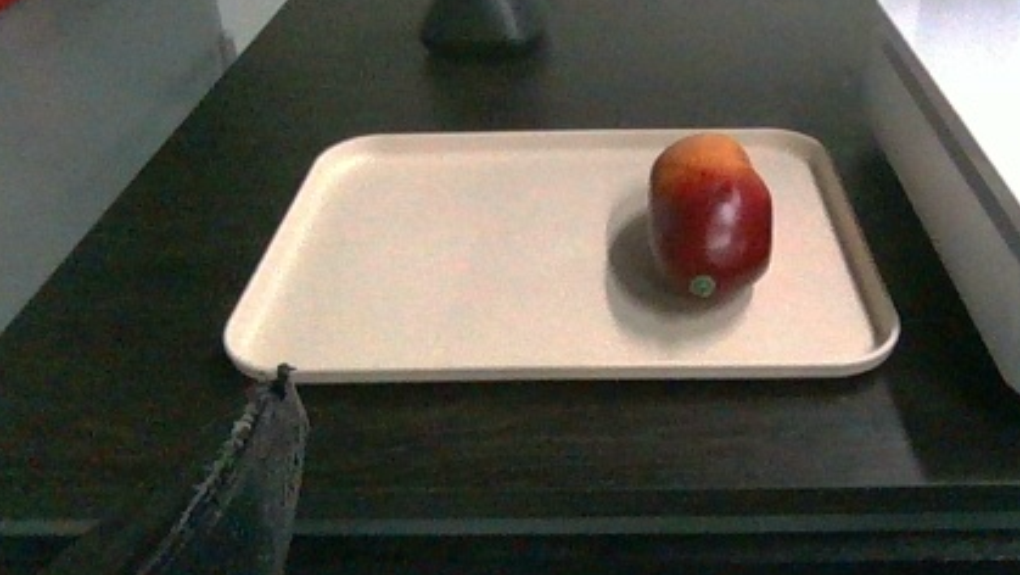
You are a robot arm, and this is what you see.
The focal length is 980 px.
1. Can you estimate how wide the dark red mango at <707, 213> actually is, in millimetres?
Around 56 mm, I'd say.
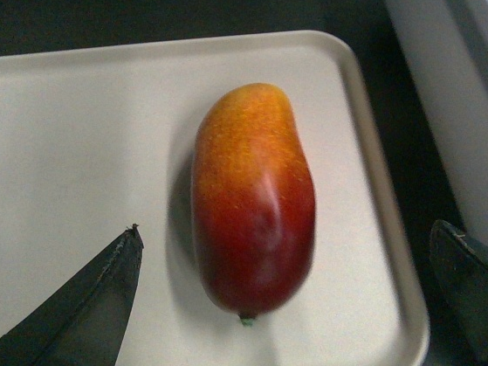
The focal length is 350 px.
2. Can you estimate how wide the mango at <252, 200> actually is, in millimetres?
Around 55 mm, I'd say.
